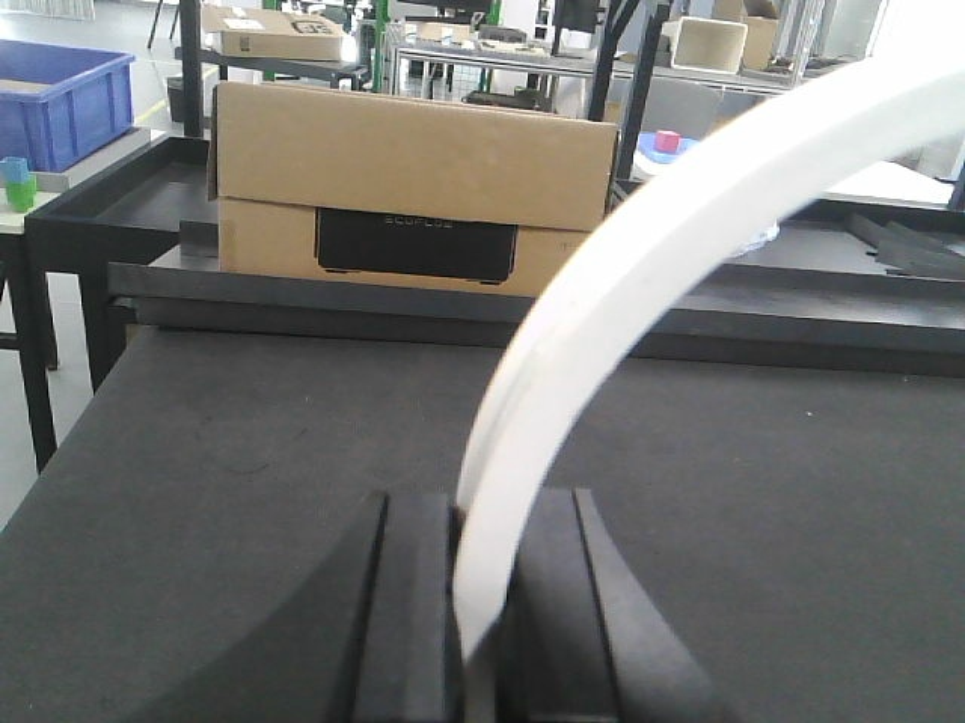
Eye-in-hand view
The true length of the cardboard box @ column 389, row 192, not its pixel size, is 45.0 centimeters.
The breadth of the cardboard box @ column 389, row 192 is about 21.6 centimeters.
